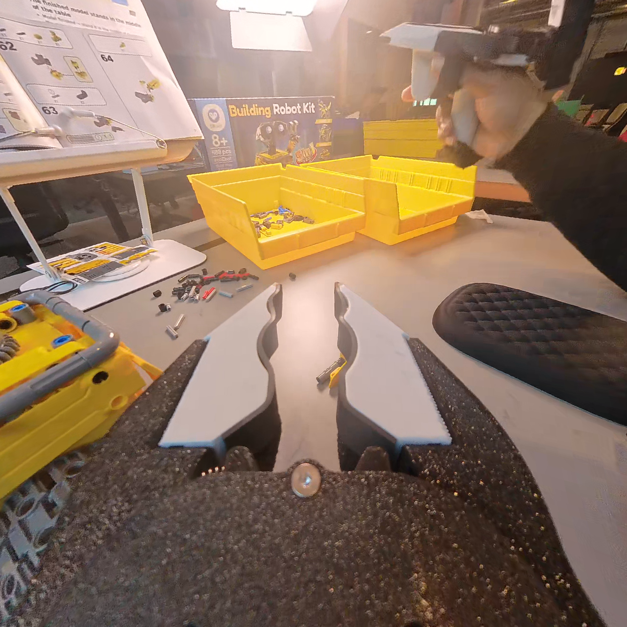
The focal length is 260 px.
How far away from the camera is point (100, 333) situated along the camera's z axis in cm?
11.1

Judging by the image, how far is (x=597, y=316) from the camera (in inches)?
9.90

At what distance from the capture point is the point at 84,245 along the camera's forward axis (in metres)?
2.11

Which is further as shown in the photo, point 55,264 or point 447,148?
point 55,264

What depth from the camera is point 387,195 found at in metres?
0.41

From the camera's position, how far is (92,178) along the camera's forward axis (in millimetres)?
1458

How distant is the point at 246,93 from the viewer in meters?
0.57

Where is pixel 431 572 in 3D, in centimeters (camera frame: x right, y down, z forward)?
(1.8, 4.0, 4.1)

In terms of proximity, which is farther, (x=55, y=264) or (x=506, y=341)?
(x=55, y=264)

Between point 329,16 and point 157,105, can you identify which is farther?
point 329,16

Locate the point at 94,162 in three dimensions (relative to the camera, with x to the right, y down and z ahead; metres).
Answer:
(-0.257, -0.177, 0.309)

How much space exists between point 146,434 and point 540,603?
7.9cm

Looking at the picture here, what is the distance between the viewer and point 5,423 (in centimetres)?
8.8

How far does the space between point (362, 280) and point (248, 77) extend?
54.2 cm

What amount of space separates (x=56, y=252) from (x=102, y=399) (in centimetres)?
264.4

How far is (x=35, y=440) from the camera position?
0.311 feet

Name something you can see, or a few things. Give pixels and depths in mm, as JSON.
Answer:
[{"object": "yellow tracked model", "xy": [51, 373], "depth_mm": 94}, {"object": "grey table", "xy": [390, 278], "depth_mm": 371}, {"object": "booklet stand", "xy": [85, 85], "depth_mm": 309}, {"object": "kit box", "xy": [271, 132], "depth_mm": 596}]

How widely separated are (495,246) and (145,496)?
0.54m
